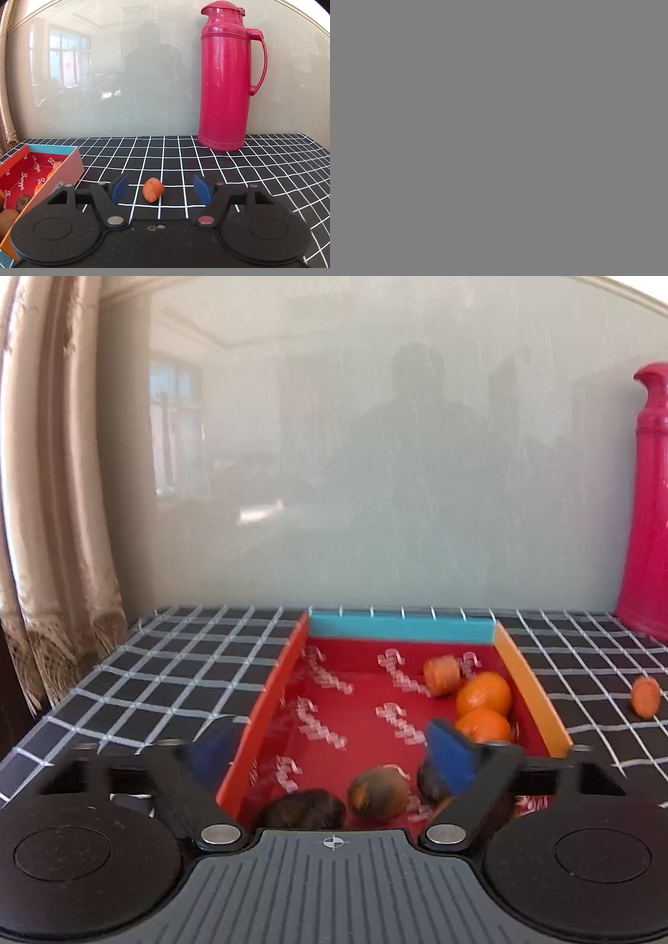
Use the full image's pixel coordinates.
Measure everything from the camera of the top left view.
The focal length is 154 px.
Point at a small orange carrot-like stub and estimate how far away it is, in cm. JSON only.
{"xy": [153, 190], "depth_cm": 21.4}
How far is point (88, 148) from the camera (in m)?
0.379
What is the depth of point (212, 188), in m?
0.091
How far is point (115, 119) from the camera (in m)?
0.461
